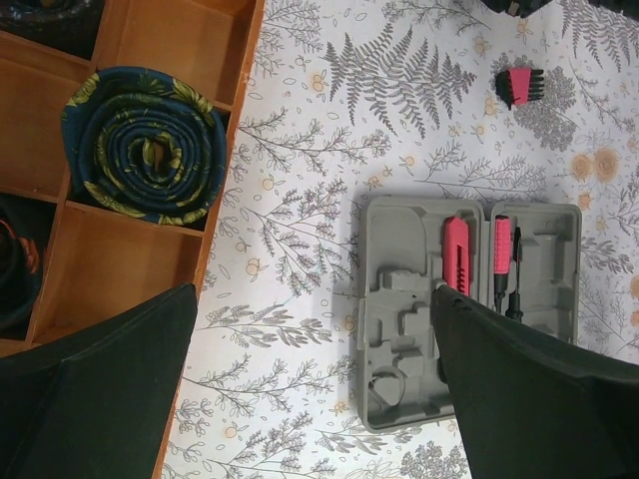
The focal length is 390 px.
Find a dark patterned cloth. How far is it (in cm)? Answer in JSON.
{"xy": [145, 140], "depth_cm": 24.6}
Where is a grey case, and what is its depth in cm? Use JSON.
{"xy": [402, 393], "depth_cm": 35.3}
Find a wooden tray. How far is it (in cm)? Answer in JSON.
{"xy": [110, 261], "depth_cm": 27.2}
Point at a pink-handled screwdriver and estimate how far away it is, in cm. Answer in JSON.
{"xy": [502, 222], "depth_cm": 36.7}
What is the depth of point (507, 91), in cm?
38.6
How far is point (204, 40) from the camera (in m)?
0.289
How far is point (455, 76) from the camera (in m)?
0.370
